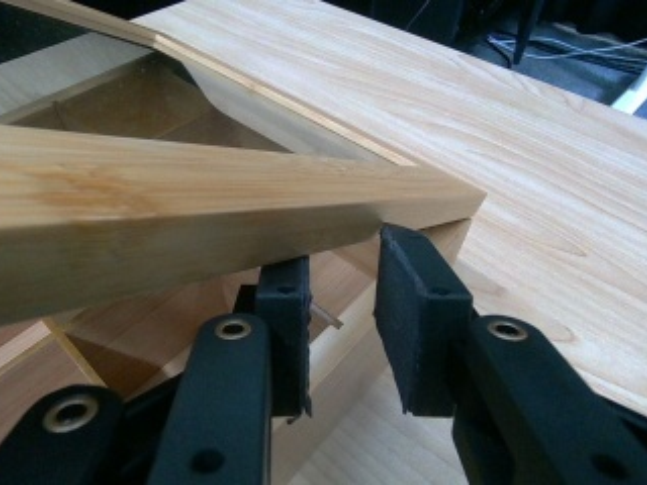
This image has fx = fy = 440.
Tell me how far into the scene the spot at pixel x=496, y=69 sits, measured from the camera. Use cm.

Around 43.5 cm.

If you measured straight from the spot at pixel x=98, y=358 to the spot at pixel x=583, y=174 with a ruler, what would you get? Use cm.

Just about 34.0 cm.

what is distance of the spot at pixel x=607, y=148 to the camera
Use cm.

The spot at pixel x=607, y=148 sits about 35.6 cm away.

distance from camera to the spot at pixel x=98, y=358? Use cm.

About 18.5 cm from the camera.

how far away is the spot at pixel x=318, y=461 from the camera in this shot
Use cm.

Estimated at 19.4 cm.

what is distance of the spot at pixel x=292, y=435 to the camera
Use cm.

It's roughly 16.8 cm from the lens.

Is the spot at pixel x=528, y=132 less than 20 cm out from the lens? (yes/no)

No.

